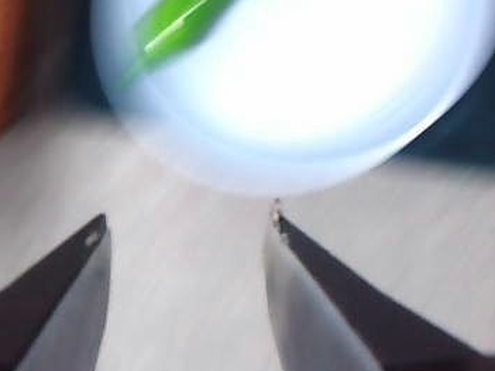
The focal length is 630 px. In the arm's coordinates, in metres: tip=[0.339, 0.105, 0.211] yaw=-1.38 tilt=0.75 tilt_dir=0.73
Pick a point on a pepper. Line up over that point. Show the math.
Pepper: at (175, 24)
Spot straight below the gripper: (360, 256)
Offset right in the image: about -0.080 m
Offset up in the image: about 0.116 m
Image right, in the arm's axes = (cos(yaw), sin(yaw)) = (cos(-1.38), sin(-1.38)) = (0.190, -0.982)
Image up, in the arm's axes = (-sin(yaw), cos(yaw)) = (0.982, 0.190)
Move = offset right * image right + offset up * image up = -0.080 * (0.190, -0.982) + 0.116 * (0.982, 0.190) = (0.099, 0.101) m
Goal = tip + move = (0.339, 0.105) + (0.099, 0.101) = (0.438, 0.206) m
Length of the move = sqrt(0.099^2 + 0.101^2) = 0.141 m
Lined up before the move (within 0.02 m)? 0.141 >= 0.02, so no
